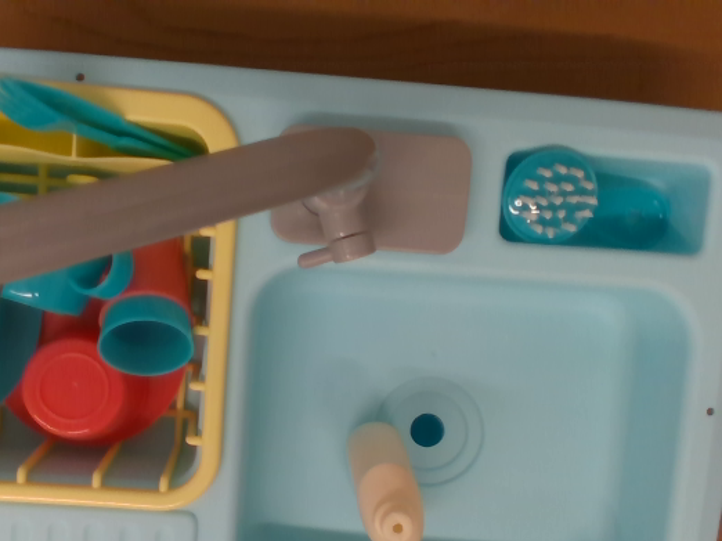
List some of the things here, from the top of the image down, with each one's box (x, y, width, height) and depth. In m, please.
red toy cup: [98, 239, 96, 137], 0.388 m
teal toy cup: [1, 252, 133, 63], 0.365 m
teal toy cup: [98, 296, 96, 80], 0.388 m

